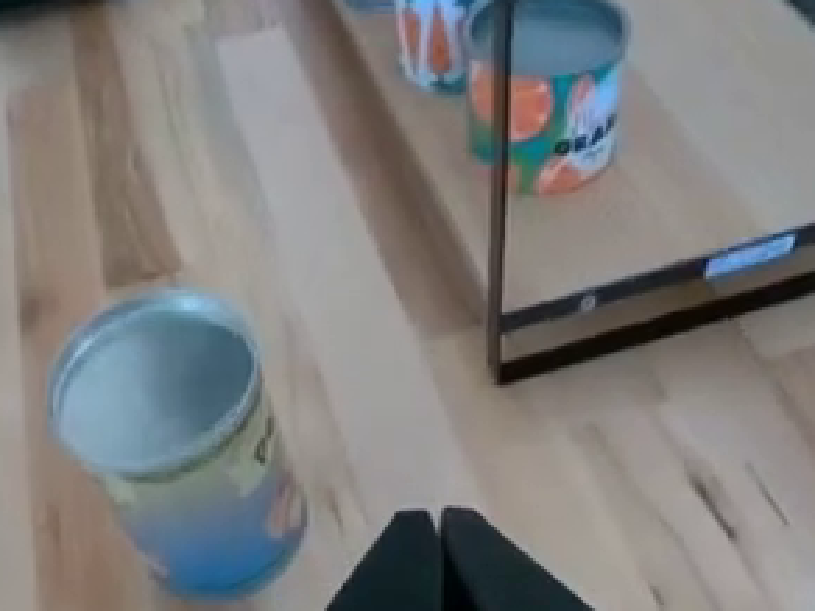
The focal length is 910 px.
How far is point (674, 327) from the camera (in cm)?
38.1
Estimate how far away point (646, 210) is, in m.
0.368
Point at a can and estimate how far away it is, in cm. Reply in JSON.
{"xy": [163, 422], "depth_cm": 27.5}
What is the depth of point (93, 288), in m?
0.444
